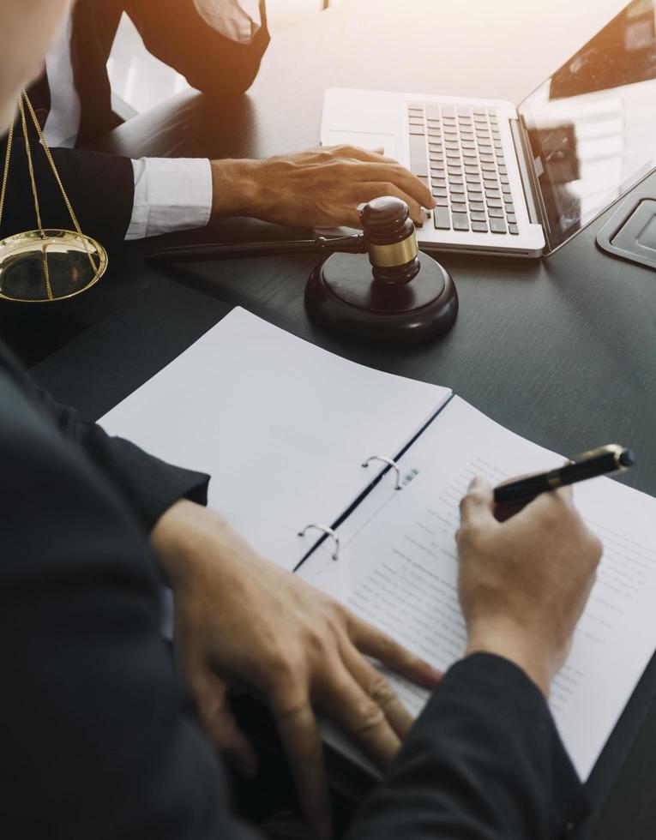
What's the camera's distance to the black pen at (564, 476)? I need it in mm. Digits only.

727

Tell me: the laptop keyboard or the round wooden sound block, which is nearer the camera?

round wooden sound block

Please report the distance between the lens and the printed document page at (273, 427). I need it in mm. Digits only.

828

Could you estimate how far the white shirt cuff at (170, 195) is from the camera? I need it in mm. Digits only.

989

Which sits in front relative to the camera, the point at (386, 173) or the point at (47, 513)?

point at (47, 513)

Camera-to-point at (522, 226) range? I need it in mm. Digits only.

988

